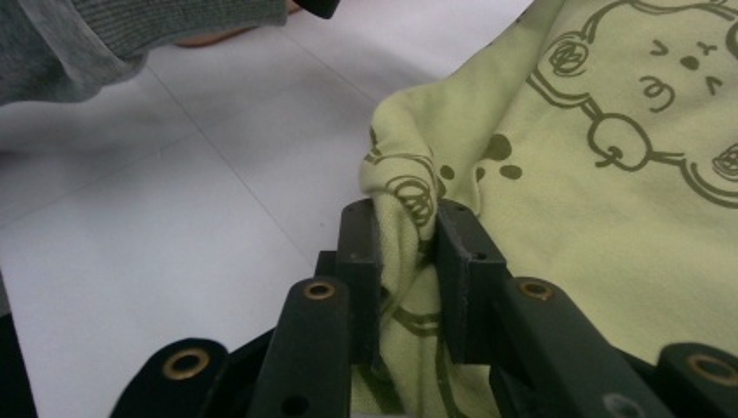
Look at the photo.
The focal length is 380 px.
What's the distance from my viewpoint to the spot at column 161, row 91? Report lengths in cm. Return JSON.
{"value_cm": 24.0}
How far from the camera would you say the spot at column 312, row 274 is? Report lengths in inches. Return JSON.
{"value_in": 6.5}
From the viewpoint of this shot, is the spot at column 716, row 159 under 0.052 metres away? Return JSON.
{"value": false}
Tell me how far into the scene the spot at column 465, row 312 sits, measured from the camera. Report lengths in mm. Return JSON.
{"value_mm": 77}
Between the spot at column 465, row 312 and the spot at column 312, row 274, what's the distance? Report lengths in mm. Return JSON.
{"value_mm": 99}
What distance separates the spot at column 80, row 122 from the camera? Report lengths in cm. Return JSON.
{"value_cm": 22.4}
